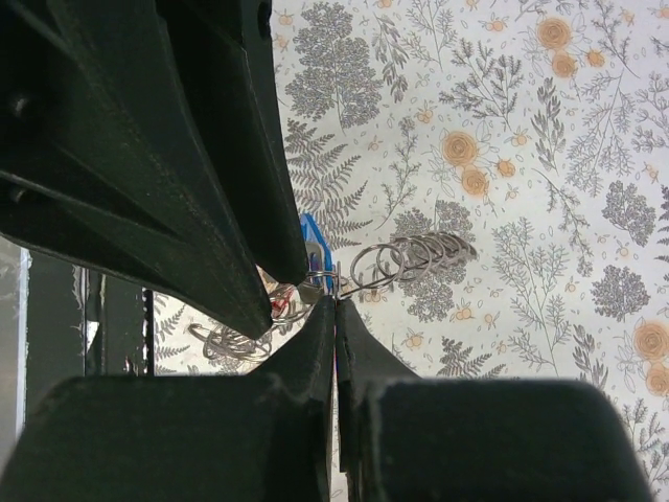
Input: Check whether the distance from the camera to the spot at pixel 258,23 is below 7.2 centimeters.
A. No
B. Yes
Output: A.
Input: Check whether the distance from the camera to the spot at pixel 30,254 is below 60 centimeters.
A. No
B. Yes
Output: B.
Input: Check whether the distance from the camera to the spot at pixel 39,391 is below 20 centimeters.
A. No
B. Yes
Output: A.
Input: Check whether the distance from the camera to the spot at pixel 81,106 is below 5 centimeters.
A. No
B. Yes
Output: A.
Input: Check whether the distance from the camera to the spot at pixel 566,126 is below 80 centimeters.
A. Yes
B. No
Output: A.
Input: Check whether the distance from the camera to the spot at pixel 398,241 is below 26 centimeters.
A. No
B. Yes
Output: A.
